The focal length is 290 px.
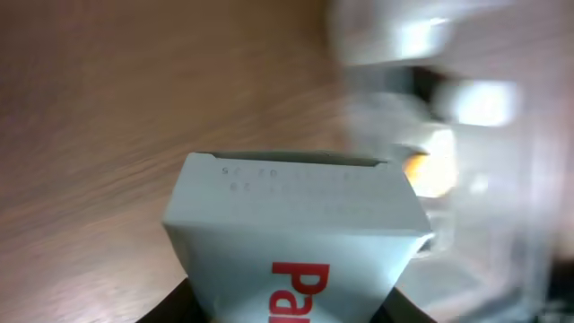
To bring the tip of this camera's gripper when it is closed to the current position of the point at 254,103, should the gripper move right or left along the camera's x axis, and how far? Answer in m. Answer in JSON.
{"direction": "left", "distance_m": 0.030}

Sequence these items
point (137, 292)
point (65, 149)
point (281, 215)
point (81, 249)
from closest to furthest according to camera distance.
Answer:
1. point (281, 215)
2. point (65, 149)
3. point (81, 249)
4. point (137, 292)

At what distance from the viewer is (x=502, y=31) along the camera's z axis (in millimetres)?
309

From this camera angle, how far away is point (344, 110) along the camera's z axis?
292 mm

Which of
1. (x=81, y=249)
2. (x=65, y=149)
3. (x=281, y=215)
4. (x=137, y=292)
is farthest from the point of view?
(x=137, y=292)

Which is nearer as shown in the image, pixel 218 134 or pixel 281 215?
pixel 281 215

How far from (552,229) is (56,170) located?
0.591 meters

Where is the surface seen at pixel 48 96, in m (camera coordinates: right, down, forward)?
(-0.195, -0.054, 0.235)

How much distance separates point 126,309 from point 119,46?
25.2cm

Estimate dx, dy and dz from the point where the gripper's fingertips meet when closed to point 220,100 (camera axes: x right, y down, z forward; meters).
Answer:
(-0.060, -0.090, 0.169)

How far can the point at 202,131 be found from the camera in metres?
0.267

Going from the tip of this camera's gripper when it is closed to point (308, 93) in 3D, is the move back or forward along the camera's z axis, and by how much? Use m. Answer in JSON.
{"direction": "forward", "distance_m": 0.185}

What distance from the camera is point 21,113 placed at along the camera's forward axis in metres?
0.233

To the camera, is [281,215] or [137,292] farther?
[137,292]

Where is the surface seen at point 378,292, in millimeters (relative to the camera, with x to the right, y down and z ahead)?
(19, 28, 61)

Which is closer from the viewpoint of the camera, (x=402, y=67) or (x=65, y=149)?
(x=65, y=149)

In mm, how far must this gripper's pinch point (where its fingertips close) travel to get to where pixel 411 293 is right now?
343

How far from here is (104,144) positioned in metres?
0.252

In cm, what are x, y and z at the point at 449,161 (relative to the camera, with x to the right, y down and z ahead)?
(18.7, -0.1, 33.4)

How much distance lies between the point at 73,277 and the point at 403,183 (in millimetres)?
329

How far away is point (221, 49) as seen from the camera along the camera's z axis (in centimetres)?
25.5

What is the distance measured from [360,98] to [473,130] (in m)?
0.148

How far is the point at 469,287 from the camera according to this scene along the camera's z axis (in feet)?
1.278

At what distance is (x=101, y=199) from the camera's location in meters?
0.262

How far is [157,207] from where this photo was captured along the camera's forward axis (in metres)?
0.274

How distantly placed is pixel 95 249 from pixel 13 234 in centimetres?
6.5

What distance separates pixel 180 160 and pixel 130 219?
7.4 cm
